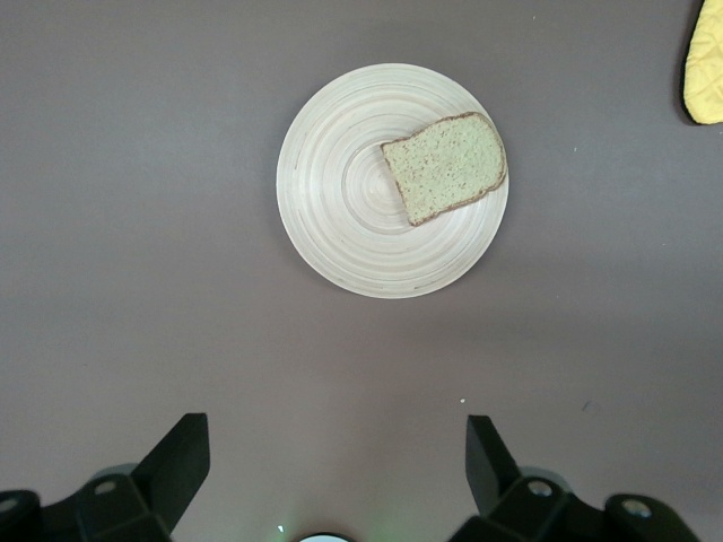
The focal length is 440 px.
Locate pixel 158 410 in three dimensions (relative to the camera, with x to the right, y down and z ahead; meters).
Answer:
(-0.318, 0.207, 0.670)

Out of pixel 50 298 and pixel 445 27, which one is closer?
pixel 445 27

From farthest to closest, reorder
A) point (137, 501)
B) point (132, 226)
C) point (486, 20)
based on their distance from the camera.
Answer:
point (132, 226), point (486, 20), point (137, 501)

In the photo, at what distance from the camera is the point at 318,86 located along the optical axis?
593mm

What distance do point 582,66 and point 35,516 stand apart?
689 millimetres

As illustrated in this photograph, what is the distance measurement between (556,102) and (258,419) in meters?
0.627

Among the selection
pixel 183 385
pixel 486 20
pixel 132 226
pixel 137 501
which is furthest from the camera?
pixel 183 385

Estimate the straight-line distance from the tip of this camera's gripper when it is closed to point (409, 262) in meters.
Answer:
0.453

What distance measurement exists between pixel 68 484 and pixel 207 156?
0.570 meters

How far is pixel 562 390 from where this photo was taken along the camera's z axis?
2.150ft

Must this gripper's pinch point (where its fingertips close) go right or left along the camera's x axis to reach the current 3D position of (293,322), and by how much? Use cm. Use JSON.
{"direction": "left", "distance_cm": 9.6}

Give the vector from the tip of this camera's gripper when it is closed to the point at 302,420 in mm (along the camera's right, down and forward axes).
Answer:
(-86, 160, 505)

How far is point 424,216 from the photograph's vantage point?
58.5cm

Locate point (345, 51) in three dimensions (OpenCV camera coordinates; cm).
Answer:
(-2.7, -30.2, 58.5)

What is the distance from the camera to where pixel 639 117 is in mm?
588

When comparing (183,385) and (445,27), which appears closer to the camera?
(445,27)

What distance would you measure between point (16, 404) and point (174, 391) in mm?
250

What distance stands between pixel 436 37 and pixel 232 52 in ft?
0.899

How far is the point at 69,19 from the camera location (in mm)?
576

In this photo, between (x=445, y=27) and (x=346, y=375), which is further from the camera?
(x=346, y=375)

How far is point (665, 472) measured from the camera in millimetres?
677

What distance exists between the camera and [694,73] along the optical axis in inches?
22.16

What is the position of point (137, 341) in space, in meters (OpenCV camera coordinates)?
(-0.341, 0.098, 0.651)

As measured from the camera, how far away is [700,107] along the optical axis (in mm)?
568

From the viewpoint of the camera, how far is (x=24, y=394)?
668mm

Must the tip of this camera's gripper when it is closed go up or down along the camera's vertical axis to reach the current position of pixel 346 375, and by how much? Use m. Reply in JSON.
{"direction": "down", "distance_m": 0.087}

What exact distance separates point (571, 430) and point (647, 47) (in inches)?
21.63
